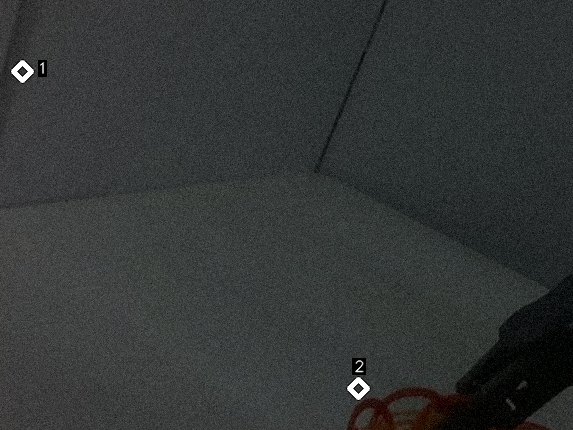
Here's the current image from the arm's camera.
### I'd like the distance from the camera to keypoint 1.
Roughly 52.2 centimetres.

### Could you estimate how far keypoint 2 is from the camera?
Depth: 50.9 centimetres.

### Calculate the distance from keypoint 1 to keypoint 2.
Close to 23.2 centimetres.

